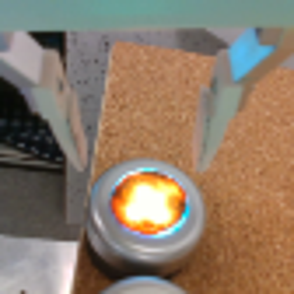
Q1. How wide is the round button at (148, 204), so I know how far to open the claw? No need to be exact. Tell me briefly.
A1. The real width of the round button at (148, 204) is roughly 6cm.

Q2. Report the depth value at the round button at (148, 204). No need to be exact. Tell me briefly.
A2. In this image, the depth of the round button at (148, 204) is roughly 20cm.

